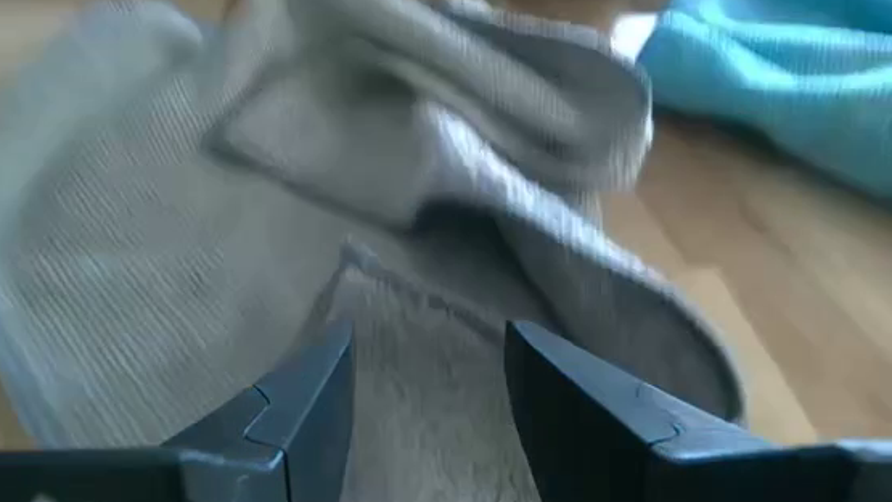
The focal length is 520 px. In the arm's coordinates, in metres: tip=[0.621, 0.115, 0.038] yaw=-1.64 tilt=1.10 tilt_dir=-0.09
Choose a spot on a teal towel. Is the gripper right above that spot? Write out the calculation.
Teal towel: at (765, 57)
Where the gripper would land: (416, 414)
Gap right in the image ≈ 0.149 m
Gap up in the image ≈ 0.144 m
Image right, in the arm's axes = (cos(yaw), sin(yaw)) = (cos(-1.64), sin(-1.64)) = (-0.069, -0.998)
Image up, in the arm's axes = (-sin(yaw), cos(yaw)) = (0.998, -0.069)
Move = gap right × image right + gap up × image up = 0.149 × (-0.069, -0.998) + 0.144 × (0.998, -0.069) = (0.133, -0.159) m
Target = tip + move = (0.621, 0.115) + (0.133, -0.159) = (0.754, -0.044) m
Length of the move = √(0.133² + (-0.159)²) = 0.207 m
Lined up (within 0.02 m)? 0.207 ≥ 0.02, so no
